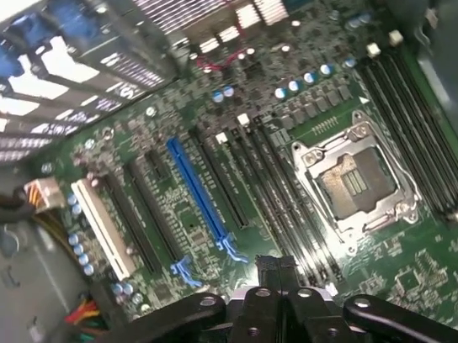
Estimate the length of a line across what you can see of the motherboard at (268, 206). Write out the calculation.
True size ≈ 30.6 cm
Edge pixels: (111, 290), (442, 114)
Size in the image = √((442 - 111)² + (290 - 114)²) = 375 px
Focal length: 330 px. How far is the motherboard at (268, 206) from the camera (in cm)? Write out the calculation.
Depth = focal length · true size / size in the image = 330 · 30.6 / 375 = 26.9 cm
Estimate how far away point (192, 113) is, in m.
0.274
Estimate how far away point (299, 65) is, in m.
0.272
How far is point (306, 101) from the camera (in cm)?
27.1
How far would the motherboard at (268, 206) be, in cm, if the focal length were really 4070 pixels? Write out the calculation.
Depth = focal length · true size / size in the image = 4070 · 30.6 / 375 = 332.1 cm
